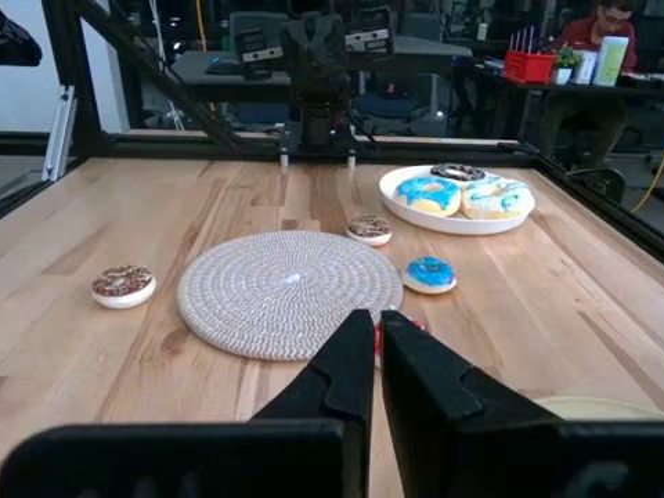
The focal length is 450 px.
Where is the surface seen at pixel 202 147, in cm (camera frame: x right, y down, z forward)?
(-20.9, -16.5, 73.1)

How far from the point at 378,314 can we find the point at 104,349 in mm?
207

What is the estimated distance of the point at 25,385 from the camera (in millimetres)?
294

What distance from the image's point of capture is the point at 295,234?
0.482 metres

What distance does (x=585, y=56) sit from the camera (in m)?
2.092

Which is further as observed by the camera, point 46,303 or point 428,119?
point 428,119

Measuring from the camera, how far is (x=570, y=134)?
270.1 cm

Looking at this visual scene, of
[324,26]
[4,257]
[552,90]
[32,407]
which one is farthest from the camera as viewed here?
[552,90]

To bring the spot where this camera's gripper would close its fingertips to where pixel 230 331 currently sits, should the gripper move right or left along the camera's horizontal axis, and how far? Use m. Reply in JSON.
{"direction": "left", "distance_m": 0.088}

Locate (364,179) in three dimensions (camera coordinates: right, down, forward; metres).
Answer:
(0.048, -0.103, 0.665)

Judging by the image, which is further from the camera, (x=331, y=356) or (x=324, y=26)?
(x=324, y=26)

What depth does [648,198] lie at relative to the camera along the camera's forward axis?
295.1 cm

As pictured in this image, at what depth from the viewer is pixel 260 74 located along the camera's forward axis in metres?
0.549

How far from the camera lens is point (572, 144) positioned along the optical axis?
272.4 centimetres

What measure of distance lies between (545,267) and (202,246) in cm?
35.2

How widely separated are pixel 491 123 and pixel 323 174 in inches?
92.05

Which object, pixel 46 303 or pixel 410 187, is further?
pixel 410 187

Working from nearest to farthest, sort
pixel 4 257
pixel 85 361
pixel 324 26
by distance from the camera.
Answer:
pixel 85 361, pixel 4 257, pixel 324 26

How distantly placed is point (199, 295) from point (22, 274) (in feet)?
0.579

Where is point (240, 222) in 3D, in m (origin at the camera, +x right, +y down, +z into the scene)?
(-0.106, -0.031, 0.524)

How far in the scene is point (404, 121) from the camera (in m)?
3.006

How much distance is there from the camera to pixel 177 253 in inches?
17.82

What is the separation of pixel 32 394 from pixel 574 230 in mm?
558

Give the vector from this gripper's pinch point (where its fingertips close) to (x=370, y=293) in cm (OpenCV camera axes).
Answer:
(2.1, 2.0, 27.9)

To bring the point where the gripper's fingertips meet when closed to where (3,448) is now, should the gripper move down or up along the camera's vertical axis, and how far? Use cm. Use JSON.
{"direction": "down", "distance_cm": 9.4}

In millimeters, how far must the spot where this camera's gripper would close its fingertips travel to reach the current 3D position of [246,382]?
217

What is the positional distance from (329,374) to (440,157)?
0.729 m
